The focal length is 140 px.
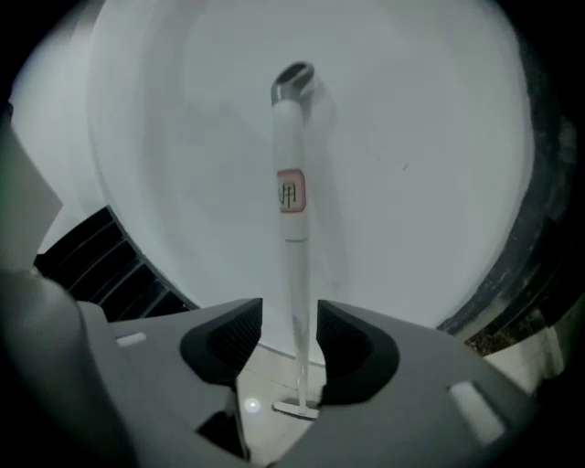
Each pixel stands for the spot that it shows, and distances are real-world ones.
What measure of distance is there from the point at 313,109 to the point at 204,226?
0.202m

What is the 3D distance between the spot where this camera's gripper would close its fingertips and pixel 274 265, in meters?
0.063

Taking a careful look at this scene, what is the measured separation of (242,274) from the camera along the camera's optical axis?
7.85 inches

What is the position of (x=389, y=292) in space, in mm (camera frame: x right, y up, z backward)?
(100, -62, -119)

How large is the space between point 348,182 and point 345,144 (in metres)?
0.029

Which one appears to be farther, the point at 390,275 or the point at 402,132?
the point at 390,275

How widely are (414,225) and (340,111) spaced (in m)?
0.106

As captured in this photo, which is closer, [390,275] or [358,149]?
[358,149]

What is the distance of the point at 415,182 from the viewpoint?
82 mm

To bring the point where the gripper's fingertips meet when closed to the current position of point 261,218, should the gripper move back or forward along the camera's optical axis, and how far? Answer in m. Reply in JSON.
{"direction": "forward", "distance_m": 0.040}

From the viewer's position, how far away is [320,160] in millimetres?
101

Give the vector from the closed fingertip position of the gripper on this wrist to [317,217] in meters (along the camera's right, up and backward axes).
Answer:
(0.029, 0.067, -0.014)

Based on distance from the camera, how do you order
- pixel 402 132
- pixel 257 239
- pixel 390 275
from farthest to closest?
pixel 257 239 > pixel 390 275 > pixel 402 132

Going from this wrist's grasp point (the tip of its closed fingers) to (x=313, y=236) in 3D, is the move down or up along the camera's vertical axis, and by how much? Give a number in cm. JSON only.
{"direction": "up", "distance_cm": 4.9}

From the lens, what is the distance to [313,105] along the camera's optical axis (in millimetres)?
82

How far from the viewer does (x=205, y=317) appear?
0.062 m

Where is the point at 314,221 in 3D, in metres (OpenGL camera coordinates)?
(0.019, 0.010, -0.122)

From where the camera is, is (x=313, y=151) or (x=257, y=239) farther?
(x=257, y=239)

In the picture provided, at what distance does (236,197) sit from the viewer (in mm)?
147

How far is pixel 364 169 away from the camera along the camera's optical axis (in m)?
0.094

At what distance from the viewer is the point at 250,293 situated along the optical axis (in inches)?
8.44

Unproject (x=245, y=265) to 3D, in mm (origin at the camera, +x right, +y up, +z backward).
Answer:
(-68, -47, -187)

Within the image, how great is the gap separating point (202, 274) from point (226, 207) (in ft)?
0.643

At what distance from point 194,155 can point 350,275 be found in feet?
0.752

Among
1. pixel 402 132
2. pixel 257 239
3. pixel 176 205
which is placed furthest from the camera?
pixel 176 205

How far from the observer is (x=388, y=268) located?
112 millimetres

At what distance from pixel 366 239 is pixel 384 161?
6.5cm
